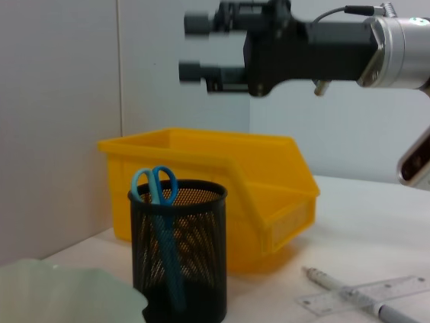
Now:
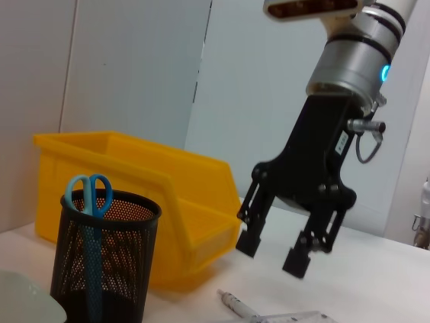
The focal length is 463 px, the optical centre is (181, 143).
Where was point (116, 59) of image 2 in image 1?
[164, 57]
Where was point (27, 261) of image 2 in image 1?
[110, 262]
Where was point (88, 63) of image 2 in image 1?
[137, 65]
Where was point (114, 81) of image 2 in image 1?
[166, 78]
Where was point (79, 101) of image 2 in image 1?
[135, 103]
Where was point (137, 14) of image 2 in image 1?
[177, 8]
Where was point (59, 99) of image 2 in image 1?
[115, 104]
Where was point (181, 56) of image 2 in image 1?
[229, 42]
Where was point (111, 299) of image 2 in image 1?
[192, 285]
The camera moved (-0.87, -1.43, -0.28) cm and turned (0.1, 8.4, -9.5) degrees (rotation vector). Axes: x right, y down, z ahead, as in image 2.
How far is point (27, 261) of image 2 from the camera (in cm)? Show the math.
Same point in image 1: (110, 262)
Lens distortion: small
With the camera's turn undone = (110, 262) rotated by (-0.1, -8.4, 9.5) degrees = (19, 248)
Disparity in y = 248 - 261 = -13 px
Pixels from centre = 248 - 143 = 105 px
Depth = (focal length * move down - pixels from centre * move ahead) / disparity = (463 * (-1.43) - 105 * (-0.28)) / (-13) = (-662.09 - (-29.4)) / (-13) = -632.69 / (-13) = 48.7 cm
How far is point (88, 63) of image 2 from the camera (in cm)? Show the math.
Same point in image 1: (137, 65)
Lens distortion: small
With the camera's turn undone = (137, 65) rotated by (-0.1, -8.4, 9.5) degrees = (81, 52)
Disparity in y = 52 - 63 = -11 px
Pixels from centre = 52 - 143 = -91 px
Depth = (focal length * move down - pixels from centre * move ahead) / disparity = (463 * (-1.43) - (-91) * (-0.28)) / (-11) = (-662.09 - 25.48) / (-11) = -687.57 / (-11) = 62.5 cm
